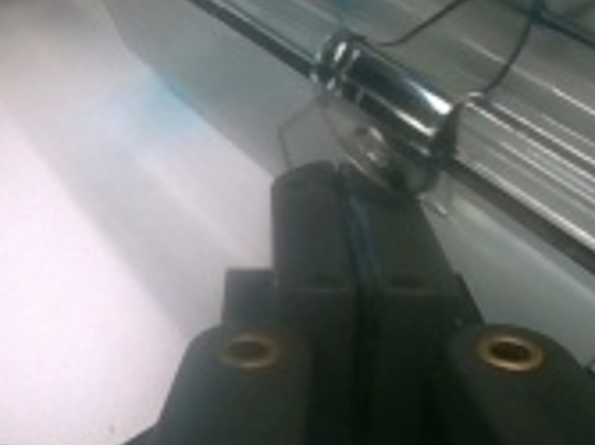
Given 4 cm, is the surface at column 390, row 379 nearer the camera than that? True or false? false
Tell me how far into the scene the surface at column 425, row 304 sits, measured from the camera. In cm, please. Roughly 7.6 cm.
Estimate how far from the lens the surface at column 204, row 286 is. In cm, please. Maybe 14.1 cm.
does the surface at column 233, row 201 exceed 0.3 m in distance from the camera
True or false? false
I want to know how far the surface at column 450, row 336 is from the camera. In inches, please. Estimated at 2.9 in.
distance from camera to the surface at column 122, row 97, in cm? Depth: 17.7 cm.
